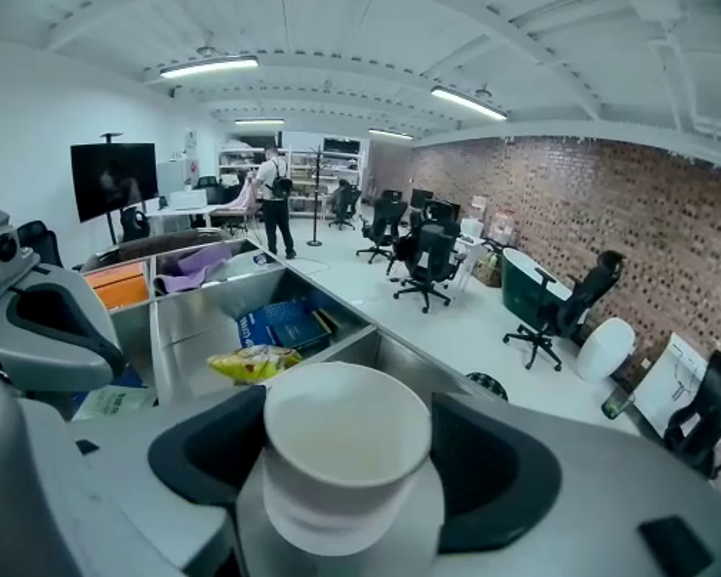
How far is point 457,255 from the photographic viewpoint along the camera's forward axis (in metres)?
2.31

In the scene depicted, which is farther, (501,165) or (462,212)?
(462,212)

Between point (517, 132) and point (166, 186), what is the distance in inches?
216.84

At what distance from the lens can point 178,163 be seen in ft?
7.70

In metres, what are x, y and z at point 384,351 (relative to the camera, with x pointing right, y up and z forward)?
(0.030, -0.078, 0.262)

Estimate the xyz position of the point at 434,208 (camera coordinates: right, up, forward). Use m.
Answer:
(0.684, 0.738, 1.877)

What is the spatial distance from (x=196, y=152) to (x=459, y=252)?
16.042ft

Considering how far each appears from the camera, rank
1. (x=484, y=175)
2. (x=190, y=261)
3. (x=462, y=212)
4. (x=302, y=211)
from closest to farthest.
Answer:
(x=190, y=261), (x=484, y=175), (x=462, y=212), (x=302, y=211)

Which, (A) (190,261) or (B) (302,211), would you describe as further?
(B) (302,211)

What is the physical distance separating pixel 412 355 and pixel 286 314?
0.726 feet

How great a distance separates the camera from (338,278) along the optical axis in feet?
9.59

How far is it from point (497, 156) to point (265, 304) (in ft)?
14.57

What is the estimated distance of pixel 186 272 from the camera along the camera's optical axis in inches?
15.52

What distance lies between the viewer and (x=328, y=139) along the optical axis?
4622 millimetres

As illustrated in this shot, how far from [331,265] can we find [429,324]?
172.4cm

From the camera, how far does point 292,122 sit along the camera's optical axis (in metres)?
4.29

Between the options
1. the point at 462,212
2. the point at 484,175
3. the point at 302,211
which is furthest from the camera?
the point at 302,211

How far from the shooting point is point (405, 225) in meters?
4.79

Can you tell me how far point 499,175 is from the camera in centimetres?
312.9

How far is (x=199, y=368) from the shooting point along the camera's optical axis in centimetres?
24.8

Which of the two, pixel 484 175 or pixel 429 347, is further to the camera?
pixel 484 175

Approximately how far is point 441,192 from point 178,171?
5.25 metres

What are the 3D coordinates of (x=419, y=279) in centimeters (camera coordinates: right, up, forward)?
(64.9, 9.3, 231.6)
